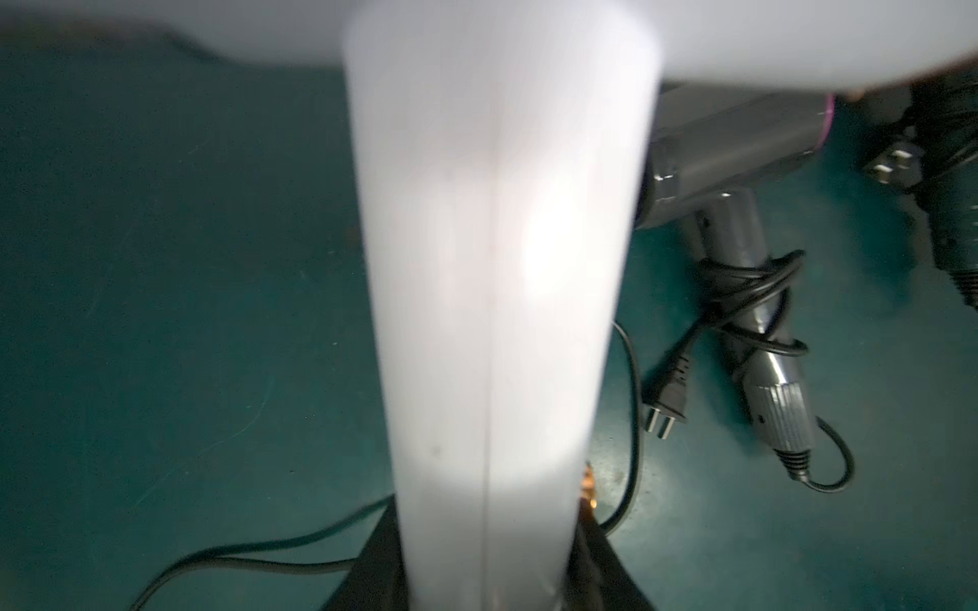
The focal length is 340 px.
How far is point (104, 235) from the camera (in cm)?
21.1
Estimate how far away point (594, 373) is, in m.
0.062
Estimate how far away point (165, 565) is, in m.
0.210
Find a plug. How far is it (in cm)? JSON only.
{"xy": [670, 383], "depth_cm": 23.6}
